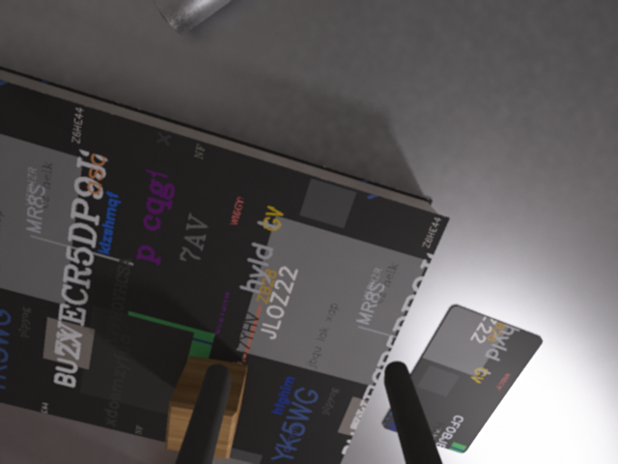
From the lens, the spot at (215, 88) is about 7.1 inches away.
From the lens, the card at (467, 375) is about 9.0 inches away.
From the lens, the book at (193, 273) is about 7.1 inches away.
From the lens, the spot at (524, 313) is about 8.5 inches away.
From the lens, the block at (188, 397) is about 6.6 inches away.
From the lens, the spot at (591, 288) is about 8.3 inches away.
